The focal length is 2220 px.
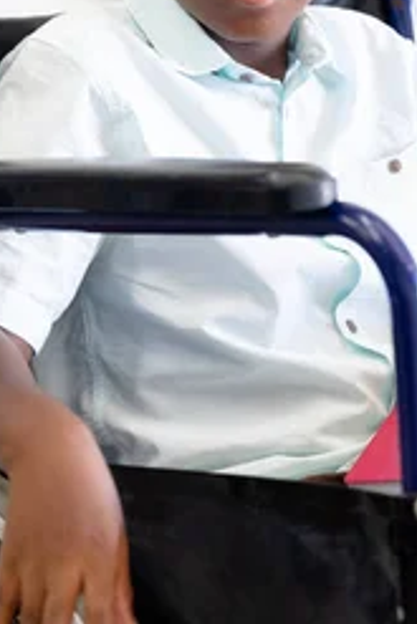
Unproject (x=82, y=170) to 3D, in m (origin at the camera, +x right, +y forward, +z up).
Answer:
(-0.06, 1.06, 0.07)

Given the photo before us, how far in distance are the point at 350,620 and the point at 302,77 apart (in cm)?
47

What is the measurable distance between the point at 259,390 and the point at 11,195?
279mm

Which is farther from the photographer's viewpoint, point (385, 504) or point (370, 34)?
point (370, 34)

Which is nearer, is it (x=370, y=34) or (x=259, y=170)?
(x=259, y=170)

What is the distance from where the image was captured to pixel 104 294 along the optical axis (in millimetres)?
1336

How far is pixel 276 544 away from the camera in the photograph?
1.09 meters

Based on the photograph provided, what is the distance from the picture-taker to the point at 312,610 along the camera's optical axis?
1080 mm

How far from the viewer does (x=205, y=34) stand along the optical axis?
54.6 inches

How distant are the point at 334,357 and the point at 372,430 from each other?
50 mm

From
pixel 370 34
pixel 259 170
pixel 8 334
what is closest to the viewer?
pixel 259 170

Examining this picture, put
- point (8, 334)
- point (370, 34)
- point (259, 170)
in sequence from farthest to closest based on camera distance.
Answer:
point (370, 34) > point (8, 334) > point (259, 170)

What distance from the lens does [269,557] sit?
1.10 meters

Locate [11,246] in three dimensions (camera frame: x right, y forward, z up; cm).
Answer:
(-11, 125, 4)

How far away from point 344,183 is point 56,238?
8.7 inches

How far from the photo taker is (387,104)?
1467 mm

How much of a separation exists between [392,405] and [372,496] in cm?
32

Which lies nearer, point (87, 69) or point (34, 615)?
point (34, 615)

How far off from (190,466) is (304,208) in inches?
14.1

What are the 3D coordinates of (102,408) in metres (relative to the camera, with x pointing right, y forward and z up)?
(-0.06, 1.35, -0.06)

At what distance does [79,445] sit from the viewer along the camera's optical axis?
3.63 ft

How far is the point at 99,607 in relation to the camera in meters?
1.09

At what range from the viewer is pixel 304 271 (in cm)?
134
